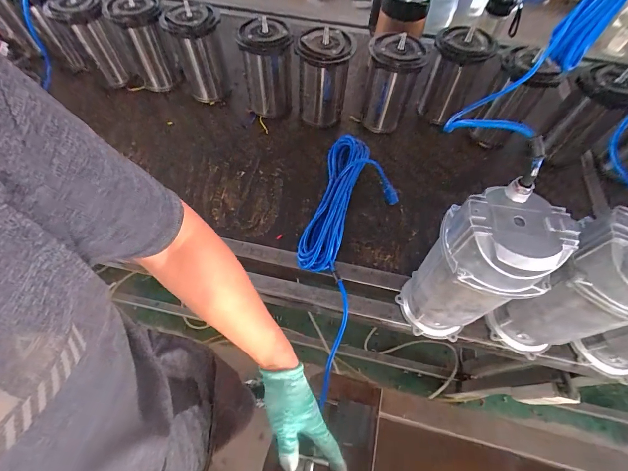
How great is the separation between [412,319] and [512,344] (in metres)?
0.18

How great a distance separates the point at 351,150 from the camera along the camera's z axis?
2.404ft

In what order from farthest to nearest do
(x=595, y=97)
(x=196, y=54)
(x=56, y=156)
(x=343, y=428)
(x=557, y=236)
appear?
(x=196, y=54) > (x=595, y=97) > (x=343, y=428) > (x=557, y=236) > (x=56, y=156)

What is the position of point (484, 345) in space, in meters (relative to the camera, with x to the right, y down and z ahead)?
(0.320, 0.207, 0.576)

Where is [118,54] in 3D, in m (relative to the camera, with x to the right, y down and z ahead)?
(-0.593, -0.551, 0.931)

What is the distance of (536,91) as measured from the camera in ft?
2.32

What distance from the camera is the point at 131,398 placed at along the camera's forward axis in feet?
0.95

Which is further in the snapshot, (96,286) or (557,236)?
(557,236)

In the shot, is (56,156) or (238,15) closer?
(56,156)

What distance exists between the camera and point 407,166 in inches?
30.88

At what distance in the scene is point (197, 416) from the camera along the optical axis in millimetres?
410

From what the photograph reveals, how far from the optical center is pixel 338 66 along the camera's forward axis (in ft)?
2.35

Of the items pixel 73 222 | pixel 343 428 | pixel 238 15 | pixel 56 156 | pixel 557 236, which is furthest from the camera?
pixel 238 15

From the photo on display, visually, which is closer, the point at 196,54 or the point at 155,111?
the point at 196,54

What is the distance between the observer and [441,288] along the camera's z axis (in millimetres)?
429

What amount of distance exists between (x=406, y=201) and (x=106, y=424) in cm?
73.3

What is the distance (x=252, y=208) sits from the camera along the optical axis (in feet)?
2.37

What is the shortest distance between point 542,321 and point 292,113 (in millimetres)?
774

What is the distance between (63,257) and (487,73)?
92.2 centimetres

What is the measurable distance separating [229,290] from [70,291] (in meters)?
0.18

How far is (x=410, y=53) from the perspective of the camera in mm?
700

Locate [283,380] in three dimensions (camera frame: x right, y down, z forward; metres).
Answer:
(-0.041, 0.196, 0.415)

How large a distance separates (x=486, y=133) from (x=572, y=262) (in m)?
0.53
